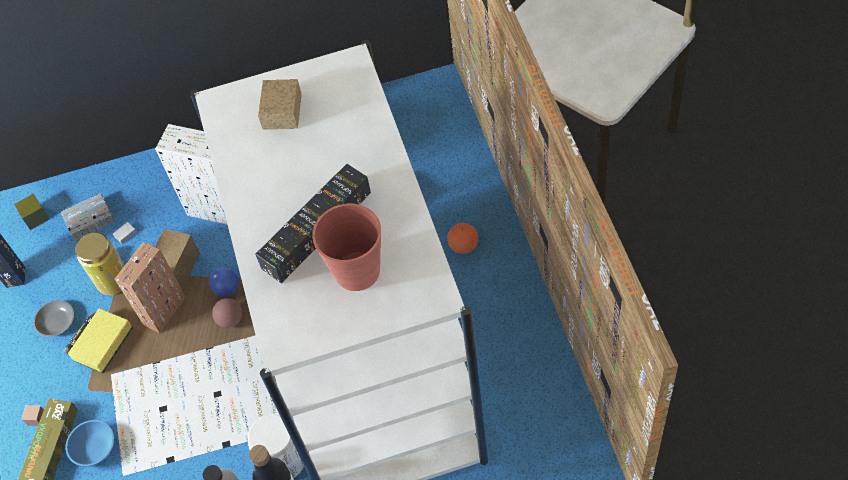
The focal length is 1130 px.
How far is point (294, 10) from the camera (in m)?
2.397
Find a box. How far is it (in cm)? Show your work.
Position in the image: (303, 222)
Edge pixels: (265, 271), (362, 174)
Span in the image = sqrt((362 - 265)^2 + (271 - 174)^2) = 137 px
Real span ≈ 19.6 cm
Distance = focal length * real span / span in the image = 1130 * 19.6 / 137 = 161.7 cm
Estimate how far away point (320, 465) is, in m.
1.863
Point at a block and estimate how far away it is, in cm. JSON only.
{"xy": [124, 233], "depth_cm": 231.6}
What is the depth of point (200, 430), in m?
2.080
